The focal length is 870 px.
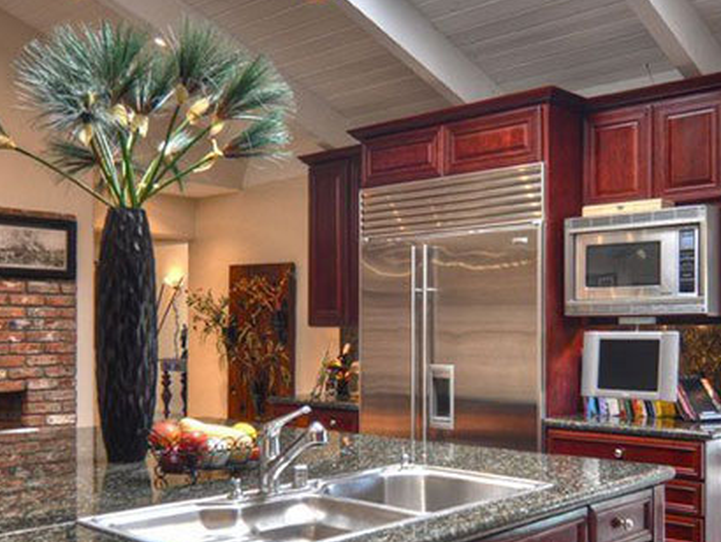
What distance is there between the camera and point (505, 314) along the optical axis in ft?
14.3

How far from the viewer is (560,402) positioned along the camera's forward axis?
431 cm

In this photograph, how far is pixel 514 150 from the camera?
4.45m

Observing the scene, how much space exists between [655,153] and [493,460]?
2256 millimetres

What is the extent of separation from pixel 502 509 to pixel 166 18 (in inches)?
162

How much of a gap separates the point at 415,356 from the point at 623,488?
2.49 meters

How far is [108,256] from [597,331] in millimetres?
2711

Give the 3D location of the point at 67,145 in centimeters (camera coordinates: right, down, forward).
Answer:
(-88, -37, 260)

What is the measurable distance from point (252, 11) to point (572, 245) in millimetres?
2378

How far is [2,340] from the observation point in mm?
5634

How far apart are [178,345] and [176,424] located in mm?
6099

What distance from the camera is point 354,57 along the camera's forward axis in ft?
17.9

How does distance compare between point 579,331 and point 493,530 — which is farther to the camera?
point 579,331

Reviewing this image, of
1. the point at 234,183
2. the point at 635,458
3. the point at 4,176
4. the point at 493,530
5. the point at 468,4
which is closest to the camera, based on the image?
the point at 493,530

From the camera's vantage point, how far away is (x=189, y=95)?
2.42 metres

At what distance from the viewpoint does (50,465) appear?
7.96 ft

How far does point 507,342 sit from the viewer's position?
435 centimetres

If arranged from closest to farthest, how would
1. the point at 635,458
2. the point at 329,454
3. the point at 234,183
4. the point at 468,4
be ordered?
the point at 329,454 → the point at 635,458 → the point at 468,4 → the point at 234,183

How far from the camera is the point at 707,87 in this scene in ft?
13.4

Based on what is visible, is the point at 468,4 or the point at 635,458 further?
the point at 468,4

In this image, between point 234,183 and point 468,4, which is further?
point 234,183

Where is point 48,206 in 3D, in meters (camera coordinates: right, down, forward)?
(-2.16, -0.43, 5.99)

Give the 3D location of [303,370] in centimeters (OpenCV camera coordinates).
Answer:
(-44, 78, 664)
